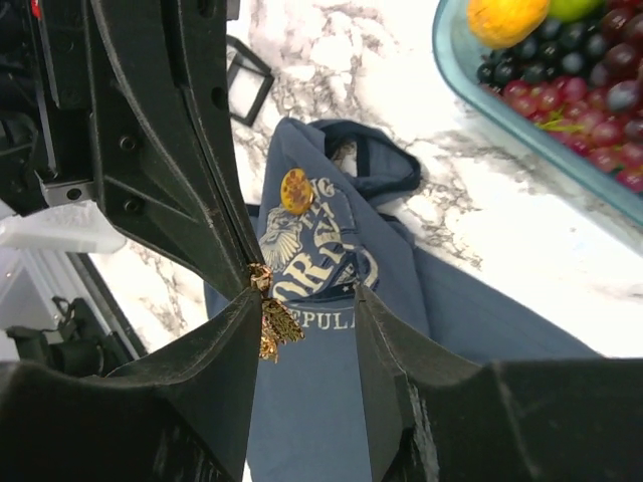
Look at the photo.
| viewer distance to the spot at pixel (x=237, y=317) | 0.110 m |
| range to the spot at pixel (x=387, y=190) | 0.389 m |
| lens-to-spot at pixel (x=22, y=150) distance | 0.159 m |
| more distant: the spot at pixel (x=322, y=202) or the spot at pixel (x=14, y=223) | The spot at pixel (x=14, y=223) |
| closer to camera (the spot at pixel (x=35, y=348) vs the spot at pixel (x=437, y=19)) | The spot at pixel (x=437, y=19) |
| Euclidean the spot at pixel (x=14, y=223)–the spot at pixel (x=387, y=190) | 0.423 m |
